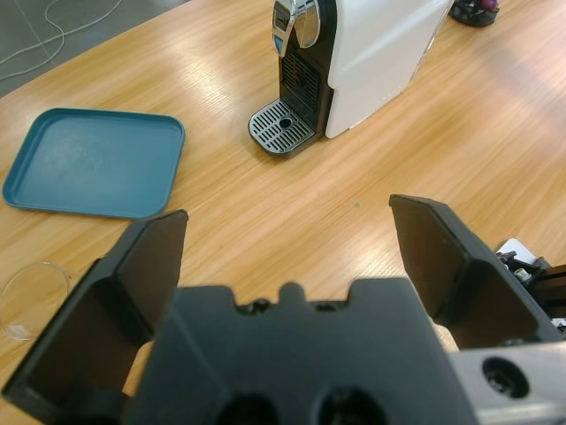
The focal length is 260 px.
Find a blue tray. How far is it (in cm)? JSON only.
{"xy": [85, 161], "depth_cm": 38.4}
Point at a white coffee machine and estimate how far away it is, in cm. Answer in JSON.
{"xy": [350, 53], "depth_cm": 27.4}
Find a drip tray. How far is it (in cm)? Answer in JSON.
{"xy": [279, 132], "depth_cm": 38.1}
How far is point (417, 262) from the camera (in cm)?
10.1
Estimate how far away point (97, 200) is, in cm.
36.5
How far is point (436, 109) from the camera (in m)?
0.433
